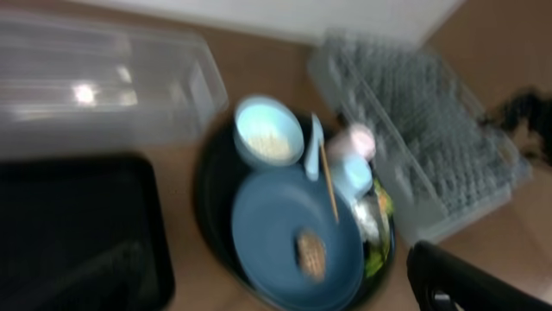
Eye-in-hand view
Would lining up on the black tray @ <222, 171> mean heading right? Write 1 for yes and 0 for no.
0
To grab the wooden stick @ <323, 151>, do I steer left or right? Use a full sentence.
The lateral correction needed for the wooden stick @ <323, 151> is to the right.
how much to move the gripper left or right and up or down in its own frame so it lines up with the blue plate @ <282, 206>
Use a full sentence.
The gripper should go 0.3 in to the right and 7.5 in down.
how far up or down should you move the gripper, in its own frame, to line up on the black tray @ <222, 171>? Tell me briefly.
Move the gripper 5.4 in down.
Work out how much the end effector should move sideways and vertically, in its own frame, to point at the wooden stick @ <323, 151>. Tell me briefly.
Move 3.1 in to the right and 5.5 in down.
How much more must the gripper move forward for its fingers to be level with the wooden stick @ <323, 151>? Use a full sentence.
To be level with the wooden stick @ <323, 151>, the gripper must still advance 14.9 in.
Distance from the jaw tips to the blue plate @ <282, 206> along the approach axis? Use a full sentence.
To be level with the blue plate @ <282, 206>, the gripper must still advance 11.4 in.
